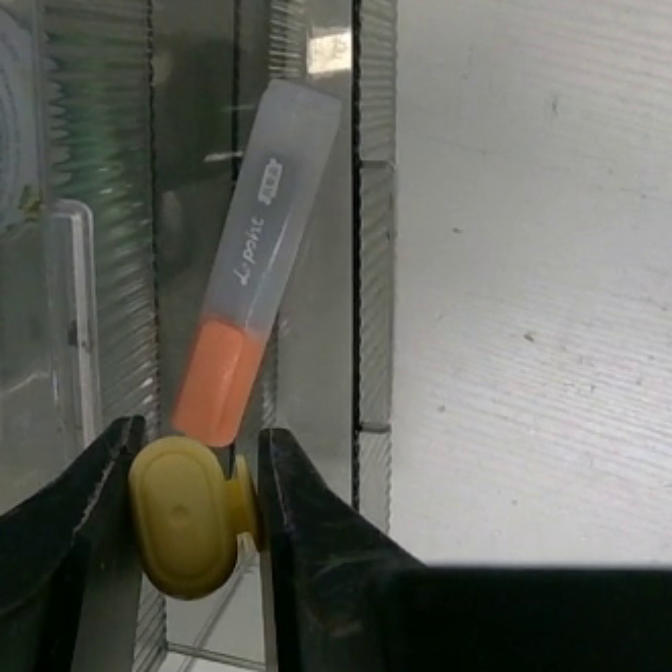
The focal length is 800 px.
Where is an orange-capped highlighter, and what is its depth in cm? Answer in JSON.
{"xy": [297, 122], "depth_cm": 22.7}
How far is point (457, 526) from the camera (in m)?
0.323
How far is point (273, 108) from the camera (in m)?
0.228
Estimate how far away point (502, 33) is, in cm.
26.5
